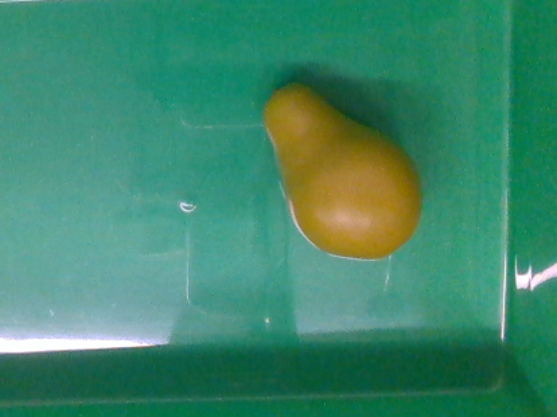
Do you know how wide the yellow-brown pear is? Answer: 0.082 m
